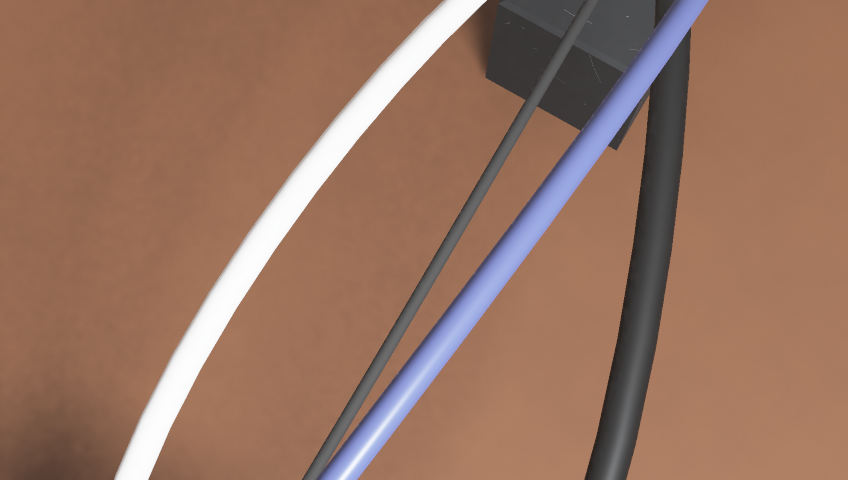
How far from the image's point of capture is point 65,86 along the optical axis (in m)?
0.62

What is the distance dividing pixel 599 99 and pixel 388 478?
0.17m

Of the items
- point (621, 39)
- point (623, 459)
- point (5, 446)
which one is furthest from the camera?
point (5, 446)

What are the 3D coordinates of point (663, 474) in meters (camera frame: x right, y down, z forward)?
(0.097, 0.095, 0.588)

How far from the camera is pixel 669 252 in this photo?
399 mm

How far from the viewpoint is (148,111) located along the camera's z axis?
62.3cm

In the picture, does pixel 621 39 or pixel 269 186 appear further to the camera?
pixel 269 186

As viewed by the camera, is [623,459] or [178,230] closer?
[623,459]

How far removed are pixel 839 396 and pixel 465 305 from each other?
0.36 metres

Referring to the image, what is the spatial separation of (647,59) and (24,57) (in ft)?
1.28

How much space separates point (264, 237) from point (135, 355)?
21.0 cm

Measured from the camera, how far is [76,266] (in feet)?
1.98

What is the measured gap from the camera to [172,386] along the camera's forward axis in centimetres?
40.2

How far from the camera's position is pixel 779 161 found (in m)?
0.62

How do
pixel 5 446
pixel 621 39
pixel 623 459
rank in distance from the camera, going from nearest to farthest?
pixel 623 459
pixel 621 39
pixel 5 446

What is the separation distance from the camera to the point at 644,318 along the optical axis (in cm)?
39.3

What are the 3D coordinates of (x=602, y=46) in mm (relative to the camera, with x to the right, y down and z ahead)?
(68, -73, 548)

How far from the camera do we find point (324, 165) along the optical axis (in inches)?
16.11

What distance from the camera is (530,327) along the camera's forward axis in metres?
0.60

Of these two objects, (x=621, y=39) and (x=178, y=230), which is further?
(x=178, y=230)

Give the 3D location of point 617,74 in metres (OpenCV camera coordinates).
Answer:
(0.074, -0.063, 0.552)

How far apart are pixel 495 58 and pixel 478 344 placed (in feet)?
0.39

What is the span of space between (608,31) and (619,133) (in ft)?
0.21
